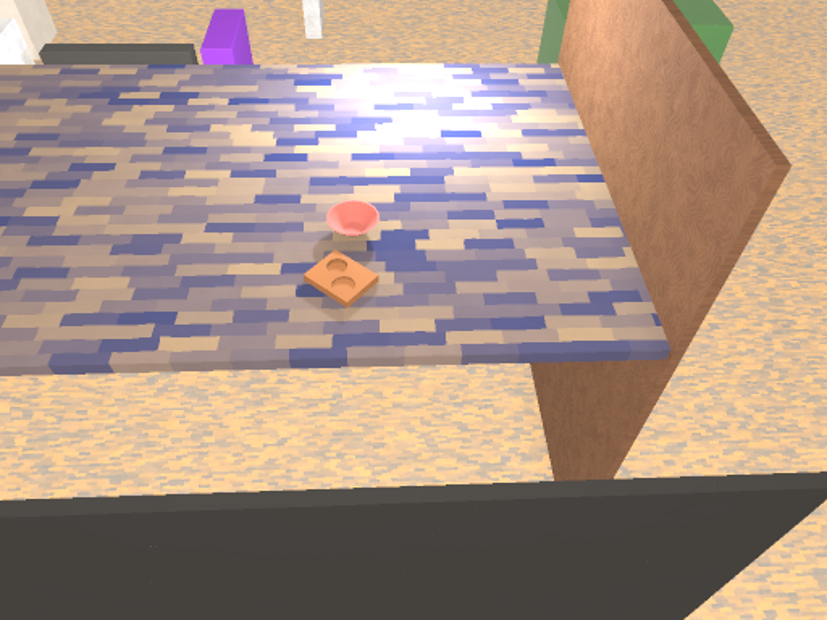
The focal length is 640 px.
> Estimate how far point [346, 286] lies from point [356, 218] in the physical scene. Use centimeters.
19.0
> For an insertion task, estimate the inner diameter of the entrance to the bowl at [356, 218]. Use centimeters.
9.7
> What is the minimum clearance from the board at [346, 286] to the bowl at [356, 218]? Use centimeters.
3.3
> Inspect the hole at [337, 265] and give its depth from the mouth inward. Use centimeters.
0.9
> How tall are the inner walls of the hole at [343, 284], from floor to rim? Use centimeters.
0.6
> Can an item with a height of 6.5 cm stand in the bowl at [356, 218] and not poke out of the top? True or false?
false
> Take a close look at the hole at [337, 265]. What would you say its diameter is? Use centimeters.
3.9
